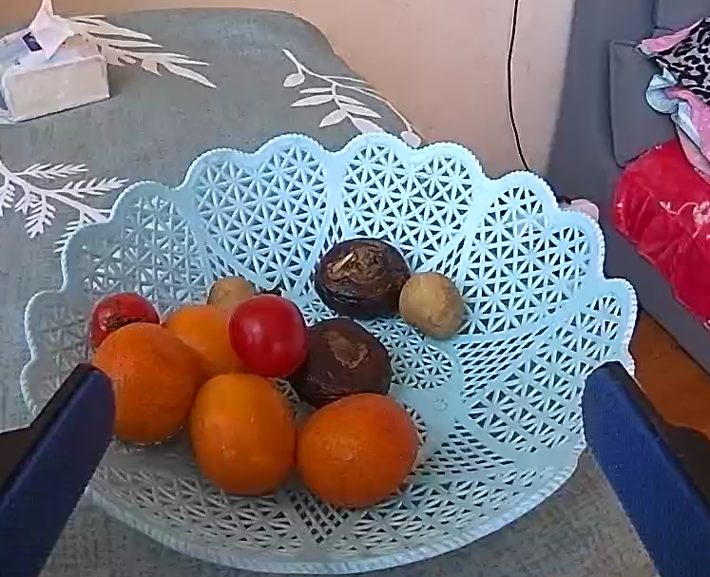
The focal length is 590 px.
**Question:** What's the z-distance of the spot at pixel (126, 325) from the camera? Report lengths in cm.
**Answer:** 18.9 centimeters

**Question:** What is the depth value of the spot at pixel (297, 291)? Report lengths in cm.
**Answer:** 28.0 centimeters

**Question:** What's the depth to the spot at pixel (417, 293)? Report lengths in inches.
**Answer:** 9.5 inches

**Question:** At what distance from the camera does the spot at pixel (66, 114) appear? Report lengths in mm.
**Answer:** 425 millimeters

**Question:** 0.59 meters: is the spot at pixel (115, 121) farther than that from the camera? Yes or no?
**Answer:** no

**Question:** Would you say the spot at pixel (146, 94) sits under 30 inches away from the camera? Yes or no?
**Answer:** yes

